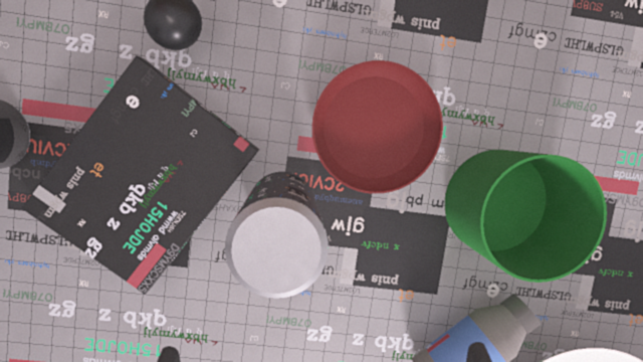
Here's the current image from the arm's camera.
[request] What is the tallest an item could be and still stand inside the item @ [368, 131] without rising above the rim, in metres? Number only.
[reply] 0.015
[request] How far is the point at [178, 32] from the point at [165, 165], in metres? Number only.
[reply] 0.095
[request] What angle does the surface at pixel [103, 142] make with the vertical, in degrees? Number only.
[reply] 90
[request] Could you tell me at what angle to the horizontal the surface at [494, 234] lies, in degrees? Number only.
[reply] 0
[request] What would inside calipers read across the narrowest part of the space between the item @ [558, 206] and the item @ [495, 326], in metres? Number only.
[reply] 0.030
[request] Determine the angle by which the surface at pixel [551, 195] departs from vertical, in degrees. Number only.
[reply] 1
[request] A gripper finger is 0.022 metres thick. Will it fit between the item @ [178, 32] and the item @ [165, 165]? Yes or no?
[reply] no
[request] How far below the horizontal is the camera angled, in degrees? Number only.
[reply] 82
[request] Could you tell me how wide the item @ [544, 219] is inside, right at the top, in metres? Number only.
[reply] 0.084
